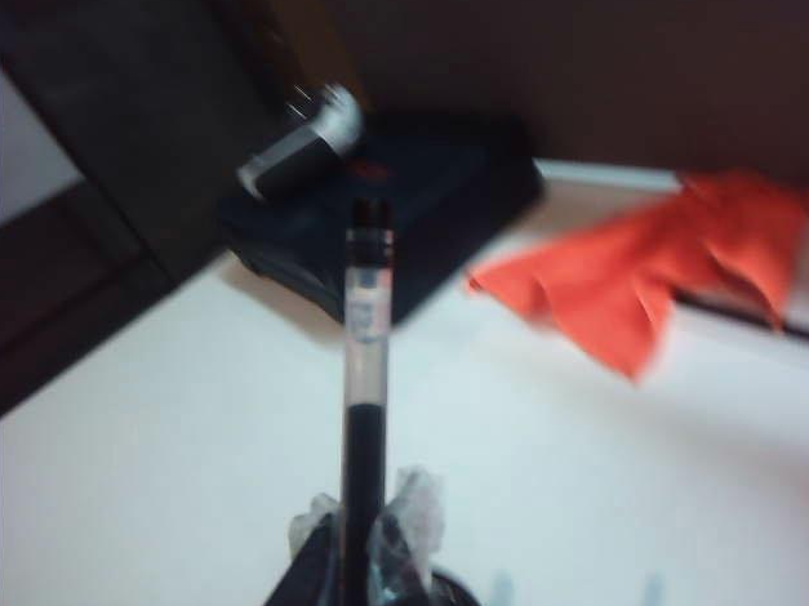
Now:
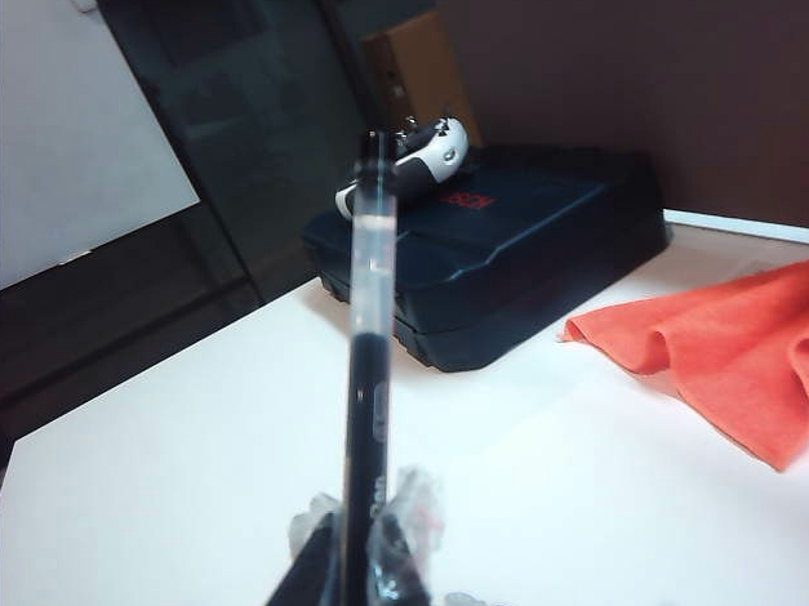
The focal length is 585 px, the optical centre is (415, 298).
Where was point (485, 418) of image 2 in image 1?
[409, 371]
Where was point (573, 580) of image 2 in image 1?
[490, 488]
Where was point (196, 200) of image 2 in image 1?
[81, 178]
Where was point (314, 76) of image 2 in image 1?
[187, 32]
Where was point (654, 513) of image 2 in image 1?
[546, 427]
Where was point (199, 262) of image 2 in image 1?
[94, 243]
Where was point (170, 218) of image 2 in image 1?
[54, 201]
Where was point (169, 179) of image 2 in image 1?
[46, 160]
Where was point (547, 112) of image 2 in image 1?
[431, 84]
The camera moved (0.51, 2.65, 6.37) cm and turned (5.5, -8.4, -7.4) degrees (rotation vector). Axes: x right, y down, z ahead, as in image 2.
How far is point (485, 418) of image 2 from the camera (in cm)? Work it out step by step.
In image 1: (409, 371)
Lens distortion: small
Without the rotation = (409, 371) rotated by (-5.5, 8.4, 7.4) degrees = (482, 434)
Parallax in y = 434 - 418 = 16 px
Pixels from centre = 434 - 298 = 136 px
Depth = (focal length * move down - pixels from centre * move ahead) / parallax = (585 * 2.65 - 136 * 6.37) / 16 = (1550.25 - 866.32) / 16 = 683.93 / 16 = 42.7 cm
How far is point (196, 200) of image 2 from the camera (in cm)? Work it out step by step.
In image 1: (81, 178)
Lens distortion: small
Without the rotation = (81, 178) rotated by (-5.5, 8.4, 7.4) degrees = (204, 208)
Parallax in x = 204 - 196 = 8 px, too small to triangulate
Depth by eye ≈ 235.0 cm
